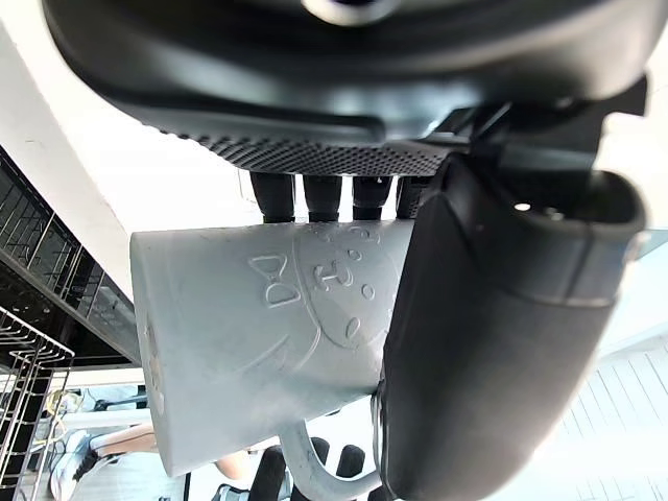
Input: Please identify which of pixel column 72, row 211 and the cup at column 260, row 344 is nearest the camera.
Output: Comparing how far pixel column 72, row 211 and the cup at column 260, row 344 are from the camera, the nearer is the cup at column 260, row 344.
